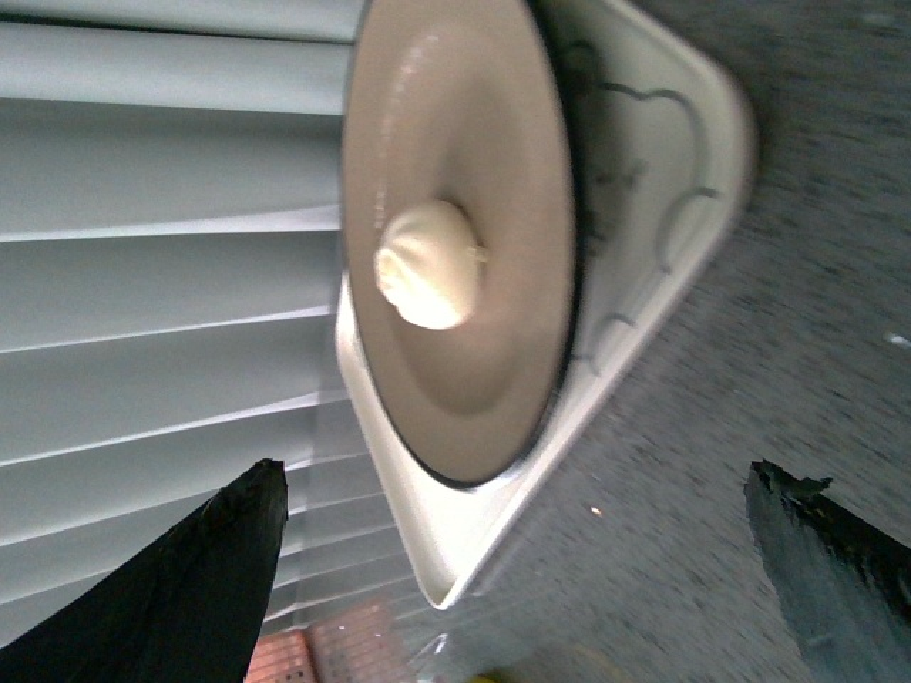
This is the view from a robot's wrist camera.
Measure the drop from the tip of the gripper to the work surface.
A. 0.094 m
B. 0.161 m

A

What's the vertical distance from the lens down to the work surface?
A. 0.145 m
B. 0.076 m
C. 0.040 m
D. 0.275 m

A

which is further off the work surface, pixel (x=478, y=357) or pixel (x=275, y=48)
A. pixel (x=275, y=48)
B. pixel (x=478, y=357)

A

